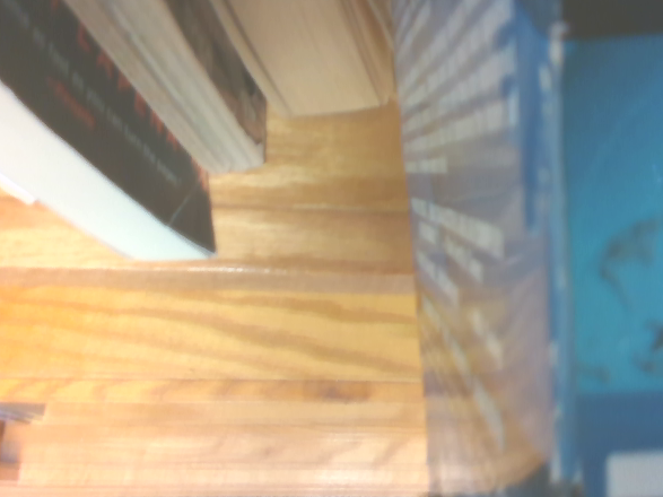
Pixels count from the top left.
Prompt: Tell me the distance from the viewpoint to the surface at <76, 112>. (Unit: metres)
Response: about 0.124 m

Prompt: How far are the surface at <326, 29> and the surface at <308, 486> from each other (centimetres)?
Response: about 75.6 cm

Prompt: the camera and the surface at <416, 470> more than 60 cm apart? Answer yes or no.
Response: yes

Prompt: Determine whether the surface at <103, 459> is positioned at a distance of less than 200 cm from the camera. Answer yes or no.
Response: yes

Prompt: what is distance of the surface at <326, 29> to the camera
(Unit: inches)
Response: about 6.5 in

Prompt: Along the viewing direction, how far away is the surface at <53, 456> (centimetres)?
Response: about 81.3 cm

